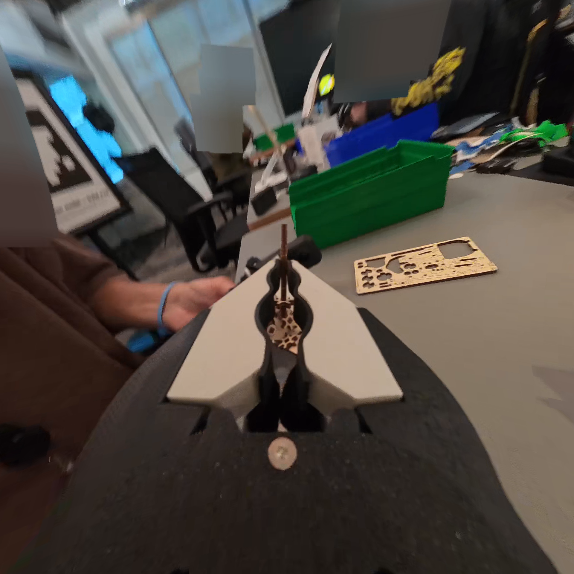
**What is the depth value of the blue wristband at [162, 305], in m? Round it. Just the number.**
0.31

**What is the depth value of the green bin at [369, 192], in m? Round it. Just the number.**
0.43

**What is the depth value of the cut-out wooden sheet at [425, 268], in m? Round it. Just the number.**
0.34

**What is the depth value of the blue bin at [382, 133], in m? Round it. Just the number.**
0.70

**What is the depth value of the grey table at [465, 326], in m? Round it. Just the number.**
0.25

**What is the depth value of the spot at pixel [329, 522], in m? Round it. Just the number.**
0.04

